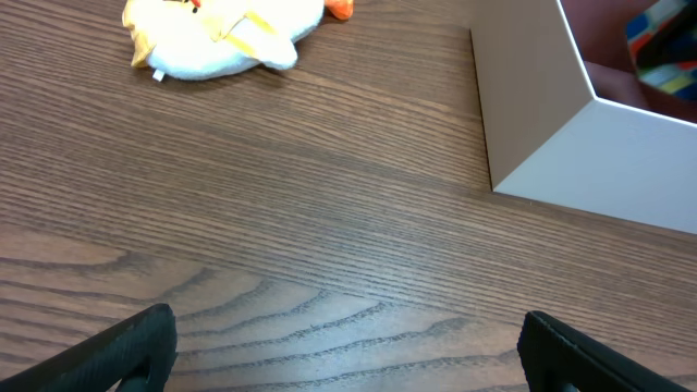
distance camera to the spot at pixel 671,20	25.1 centimeters
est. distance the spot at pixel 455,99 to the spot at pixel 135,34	22.8 centimeters
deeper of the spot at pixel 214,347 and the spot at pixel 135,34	the spot at pixel 135,34
